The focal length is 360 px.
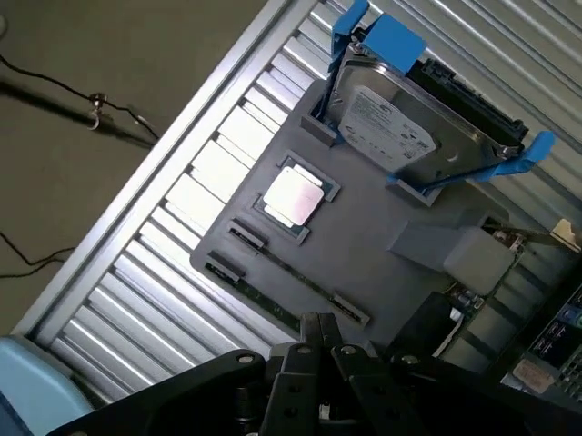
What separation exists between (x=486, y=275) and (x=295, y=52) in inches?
9.98

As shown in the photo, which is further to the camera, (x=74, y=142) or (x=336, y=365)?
(x=74, y=142)

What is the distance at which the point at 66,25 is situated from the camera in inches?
47.32

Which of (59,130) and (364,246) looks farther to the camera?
(59,130)

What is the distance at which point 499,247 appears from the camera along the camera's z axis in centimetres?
18.4

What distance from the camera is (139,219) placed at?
13.14 inches

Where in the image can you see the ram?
[299, 278]

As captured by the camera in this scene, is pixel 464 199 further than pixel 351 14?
Yes

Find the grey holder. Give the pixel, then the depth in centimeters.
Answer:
[364, 232], 32.3 centimeters

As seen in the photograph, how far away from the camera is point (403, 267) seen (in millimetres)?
323

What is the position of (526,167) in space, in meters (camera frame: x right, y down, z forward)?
(0.113, -0.026, 0.170)

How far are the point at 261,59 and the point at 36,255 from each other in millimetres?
1220

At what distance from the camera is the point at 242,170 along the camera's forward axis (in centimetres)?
33.0

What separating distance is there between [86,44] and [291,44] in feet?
3.929

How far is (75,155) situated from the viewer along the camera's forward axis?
1.180 m

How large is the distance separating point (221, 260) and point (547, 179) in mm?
307

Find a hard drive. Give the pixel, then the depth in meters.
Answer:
(401, 118), 0.207 meters

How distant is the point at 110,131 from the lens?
1.803ft

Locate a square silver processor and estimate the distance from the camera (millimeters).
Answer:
[293,195], 309 millimeters

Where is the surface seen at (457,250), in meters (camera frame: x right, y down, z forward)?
(0.088, 0.015, 0.187)

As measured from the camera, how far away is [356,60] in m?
0.188
